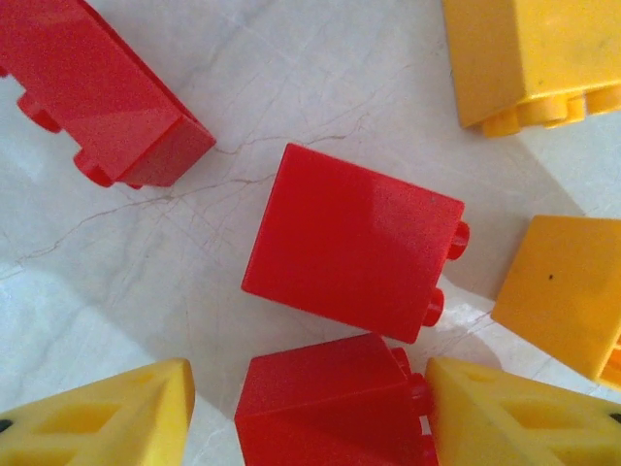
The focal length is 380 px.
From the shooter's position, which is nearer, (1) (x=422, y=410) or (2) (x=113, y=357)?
(1) (x=422, y=410)

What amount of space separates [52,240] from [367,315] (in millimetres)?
90

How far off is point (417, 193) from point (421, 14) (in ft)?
0.20

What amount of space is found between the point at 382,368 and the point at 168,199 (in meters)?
0.07

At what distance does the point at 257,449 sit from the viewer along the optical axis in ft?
0.26

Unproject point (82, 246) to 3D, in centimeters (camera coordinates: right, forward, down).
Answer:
(-6.3, 10.7, 0.3)

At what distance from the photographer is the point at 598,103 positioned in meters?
0.08

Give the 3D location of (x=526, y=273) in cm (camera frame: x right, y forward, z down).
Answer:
(5.8, 10.0, 1.0)

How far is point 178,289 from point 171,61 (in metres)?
0.06

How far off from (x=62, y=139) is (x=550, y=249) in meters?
0.13

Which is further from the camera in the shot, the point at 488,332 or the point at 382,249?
the point at 488,332

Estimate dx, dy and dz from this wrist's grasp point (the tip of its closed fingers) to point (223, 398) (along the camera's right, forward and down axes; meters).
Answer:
(-0.025, 0.019, 0.013)

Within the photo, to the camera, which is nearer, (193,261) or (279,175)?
(279,175)

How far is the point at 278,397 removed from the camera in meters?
0.08

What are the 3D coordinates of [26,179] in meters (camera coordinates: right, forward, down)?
(-0.078, 0.106, -0.015)

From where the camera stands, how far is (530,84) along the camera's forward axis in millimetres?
75

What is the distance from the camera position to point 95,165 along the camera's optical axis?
0.08 m

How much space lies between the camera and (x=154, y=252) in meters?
0.11

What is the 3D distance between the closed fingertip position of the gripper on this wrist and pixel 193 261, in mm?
45

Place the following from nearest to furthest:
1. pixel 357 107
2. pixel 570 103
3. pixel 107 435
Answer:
pixel 107 435 → pixel 570 103 → pixel 357 107

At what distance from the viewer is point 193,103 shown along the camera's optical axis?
0.10m

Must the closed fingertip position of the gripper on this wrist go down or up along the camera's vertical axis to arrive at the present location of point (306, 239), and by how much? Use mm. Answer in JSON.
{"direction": "up", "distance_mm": 34}

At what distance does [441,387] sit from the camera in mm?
82

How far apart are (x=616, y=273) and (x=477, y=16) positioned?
0.06m

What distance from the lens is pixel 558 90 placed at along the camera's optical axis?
7.5 centimetres

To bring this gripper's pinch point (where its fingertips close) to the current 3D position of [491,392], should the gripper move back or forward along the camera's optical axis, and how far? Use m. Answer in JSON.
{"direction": "back", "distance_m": 0.022}

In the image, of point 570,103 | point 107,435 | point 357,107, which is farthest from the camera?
point 357,107
